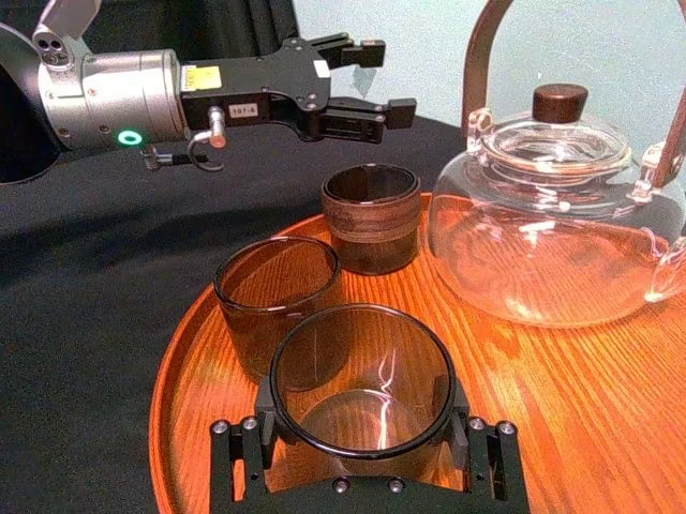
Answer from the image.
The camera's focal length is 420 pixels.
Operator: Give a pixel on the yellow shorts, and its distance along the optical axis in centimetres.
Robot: can't see any yellow shorts
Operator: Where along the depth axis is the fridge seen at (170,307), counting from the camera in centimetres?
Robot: no fridge in view
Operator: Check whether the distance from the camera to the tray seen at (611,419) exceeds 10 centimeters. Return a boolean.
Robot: true
